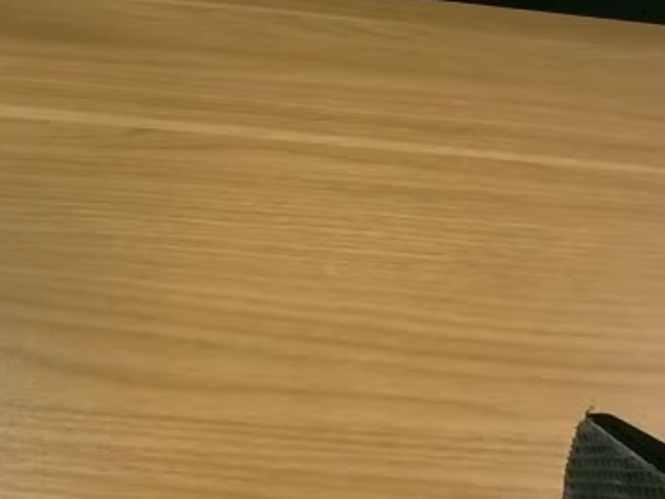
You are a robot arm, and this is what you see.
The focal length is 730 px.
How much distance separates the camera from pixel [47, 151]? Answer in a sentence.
Relative to the camera, pixel [47, 151] sits at a depth of 36.1 cm.
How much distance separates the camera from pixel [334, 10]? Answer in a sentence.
Relative to the camera, pixel [334, 10] sits at a depth of 56.4 cm.
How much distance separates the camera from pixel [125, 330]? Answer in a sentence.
Relative to the camera, pixel [125, 330] sits at a depth of 28.6 cm.
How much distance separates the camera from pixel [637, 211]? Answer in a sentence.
Relative to the camera, pixel [637, 211] sits at a depth of 42.4 cm.
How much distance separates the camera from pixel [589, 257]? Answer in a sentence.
Relative to the camera, pixel [589, 257] sits at a depth of 38.4 cm.
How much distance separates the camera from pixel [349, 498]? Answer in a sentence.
Relative to the camera, pixel [349, 498] sits at a depth of 25.5 cm.
